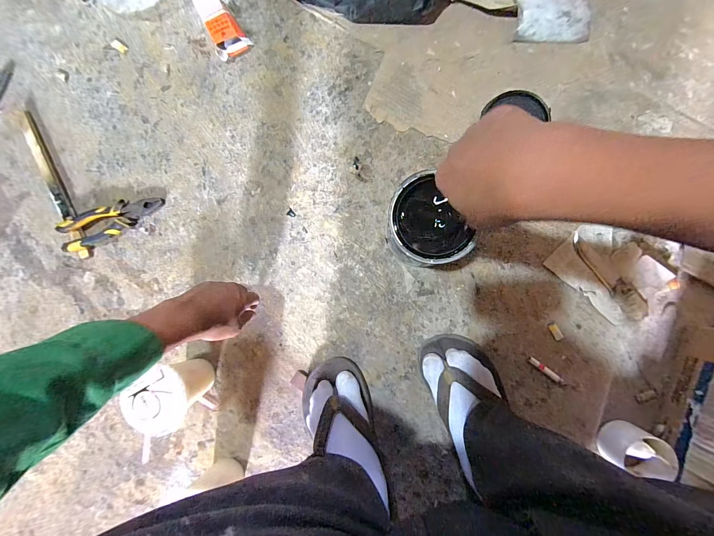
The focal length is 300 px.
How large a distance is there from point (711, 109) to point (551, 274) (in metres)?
0.334

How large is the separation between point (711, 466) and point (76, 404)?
2.043 ft

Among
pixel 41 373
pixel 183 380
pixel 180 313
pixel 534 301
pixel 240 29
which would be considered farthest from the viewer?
pixel 240 29

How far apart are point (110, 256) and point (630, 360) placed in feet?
2.766

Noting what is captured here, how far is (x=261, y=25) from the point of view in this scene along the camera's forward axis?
52.0cm

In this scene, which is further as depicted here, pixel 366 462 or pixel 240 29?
pixel 240 29

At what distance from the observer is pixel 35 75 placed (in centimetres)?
55.3

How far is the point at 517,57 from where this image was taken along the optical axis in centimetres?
47.5

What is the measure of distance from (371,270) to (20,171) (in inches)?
26.14

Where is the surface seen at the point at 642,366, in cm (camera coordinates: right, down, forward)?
(41.7, 14.4, 44.5)

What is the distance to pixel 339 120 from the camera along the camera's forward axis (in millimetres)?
498

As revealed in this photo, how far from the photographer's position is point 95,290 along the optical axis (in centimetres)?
52.2

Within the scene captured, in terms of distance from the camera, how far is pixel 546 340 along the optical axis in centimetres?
45.7

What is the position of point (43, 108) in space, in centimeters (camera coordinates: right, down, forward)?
(-56.8, -28.9, 55.2)

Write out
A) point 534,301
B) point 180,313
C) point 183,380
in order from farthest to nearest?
point 534,301 → point 183,380 → point 180,313

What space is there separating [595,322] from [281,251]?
0.491 meters

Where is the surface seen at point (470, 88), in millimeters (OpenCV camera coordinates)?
(179, -282, 479)

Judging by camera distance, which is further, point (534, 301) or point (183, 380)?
point (534, 301)

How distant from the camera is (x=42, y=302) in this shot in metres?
0.527

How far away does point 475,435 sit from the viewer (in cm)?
35.5

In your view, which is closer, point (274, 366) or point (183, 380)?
point (183, 380)

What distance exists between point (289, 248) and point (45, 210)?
1.470 feet

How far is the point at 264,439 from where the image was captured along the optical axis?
48.9 cm
